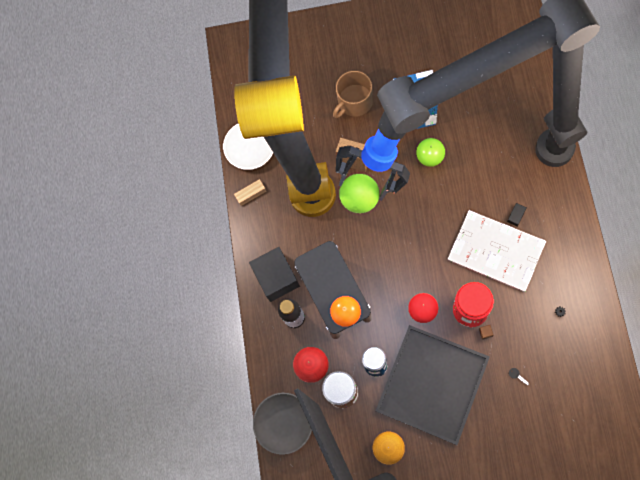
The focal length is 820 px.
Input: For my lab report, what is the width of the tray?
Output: 20 cm
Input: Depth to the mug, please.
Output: 211 cm
